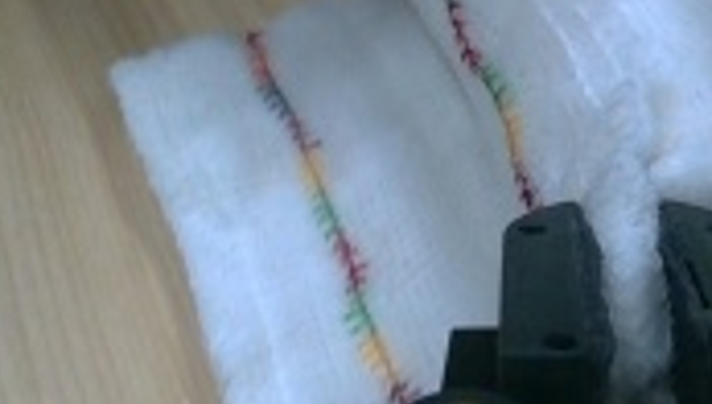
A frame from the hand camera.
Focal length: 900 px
Taking depth into account, the spot at pixel [685, 195] and the spot at pixel [331, 335] are 2.8 inches apart.
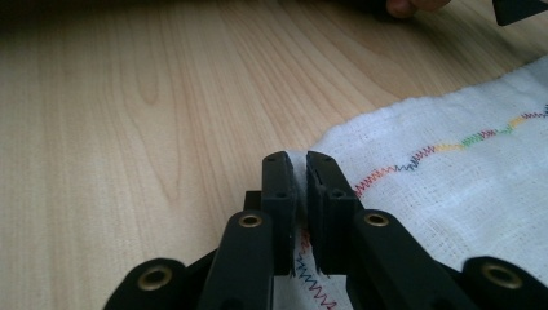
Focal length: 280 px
Taking depth into account, the spot at pixel [242, 87] and the spot at pixel [261, 136] are 1.2 inches apart.
